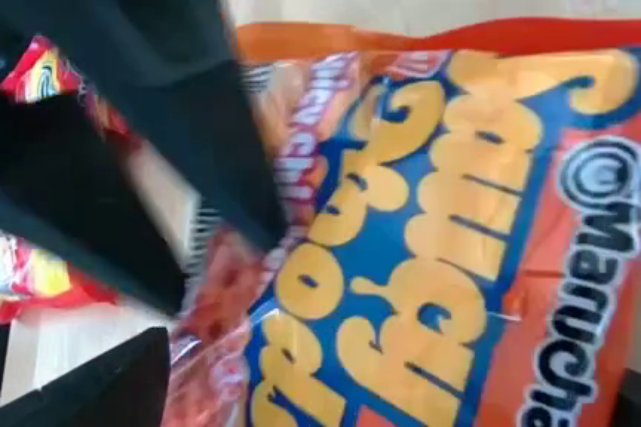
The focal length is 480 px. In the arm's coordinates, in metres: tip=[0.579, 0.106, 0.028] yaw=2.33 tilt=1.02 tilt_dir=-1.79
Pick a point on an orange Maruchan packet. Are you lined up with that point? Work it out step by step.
Orange Maruchan packet: at (462, 282)
Spot straight below the gripper: (330, 348)
Error right in the image ≈ 0.040 m
Error up in the image ≈ 0.000 m
Image right, in the arm's axes = (cos(yaw), sin(yaw)) = (cos(2.33), sin(2.33)) = (-0.688, 0.725)
Image up, in the arm's axes = (-sin(yaw), cos(yaw)) = (-0.725, -0.688)
Move = error right × image right + error up × image up = 0.040 × (-0.688, 0.725) + 0.000 × (-0.725, -0.688) = (-0.028, 0.029) m
New position = tip + move = (0.579, 0.106) + (-0.028, 0.029) = (0.551, 0.135) m
Length of the move = √((-0.028)² + 0.029²) = 0.040 m
Lined up (within 0.02 m)? 0.040 ≥ 0.02, so no
